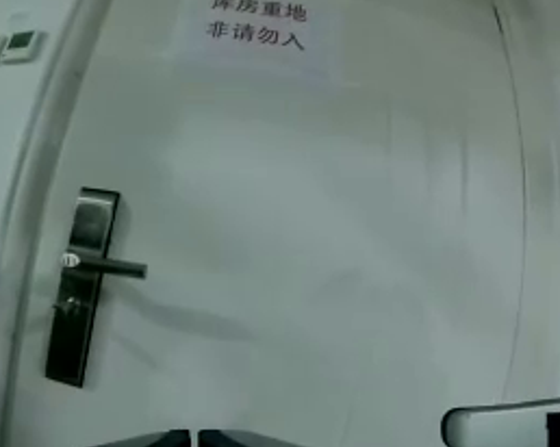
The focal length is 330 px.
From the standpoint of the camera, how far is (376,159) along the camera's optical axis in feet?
1.841

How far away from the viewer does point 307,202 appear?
1.718 ft

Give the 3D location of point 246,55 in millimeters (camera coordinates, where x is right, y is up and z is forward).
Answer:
(-48, 300, 565)

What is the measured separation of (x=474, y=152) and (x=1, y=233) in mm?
868

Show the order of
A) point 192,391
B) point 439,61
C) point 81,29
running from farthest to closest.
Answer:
point 439,61 > point 81,29 > point 192,391

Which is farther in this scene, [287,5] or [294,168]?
[287,5]

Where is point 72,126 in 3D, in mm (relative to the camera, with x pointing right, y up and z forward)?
(-351, 183, 494)

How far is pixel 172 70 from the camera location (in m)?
0.541

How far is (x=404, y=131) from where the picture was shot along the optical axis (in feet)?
1.914

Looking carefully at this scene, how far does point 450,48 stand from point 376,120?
0.909 ft

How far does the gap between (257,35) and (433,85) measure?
1.107 ft

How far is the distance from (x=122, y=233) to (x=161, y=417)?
0.298m

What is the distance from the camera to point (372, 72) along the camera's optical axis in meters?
0.601

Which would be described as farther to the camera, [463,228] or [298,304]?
[463,228]

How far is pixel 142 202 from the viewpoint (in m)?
0.483

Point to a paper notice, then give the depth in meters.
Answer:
(259,24), 0.585 meters

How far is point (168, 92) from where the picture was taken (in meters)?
0.530

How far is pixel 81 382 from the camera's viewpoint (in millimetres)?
405
